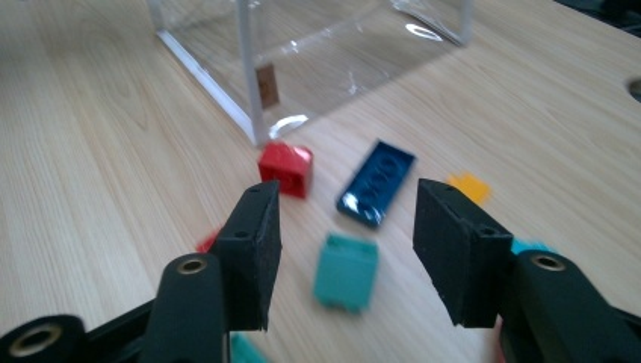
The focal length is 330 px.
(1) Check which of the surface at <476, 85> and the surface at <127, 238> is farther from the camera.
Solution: surface at <476, 85>
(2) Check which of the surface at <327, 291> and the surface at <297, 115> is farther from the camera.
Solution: surface at <297, 115>
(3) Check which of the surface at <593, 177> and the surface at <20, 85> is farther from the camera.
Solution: surface at <20, 85>
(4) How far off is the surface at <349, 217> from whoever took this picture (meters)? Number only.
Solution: 0.219
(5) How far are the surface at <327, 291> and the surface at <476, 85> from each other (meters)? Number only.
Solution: 0.238
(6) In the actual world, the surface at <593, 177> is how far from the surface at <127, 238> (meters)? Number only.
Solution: 0.330
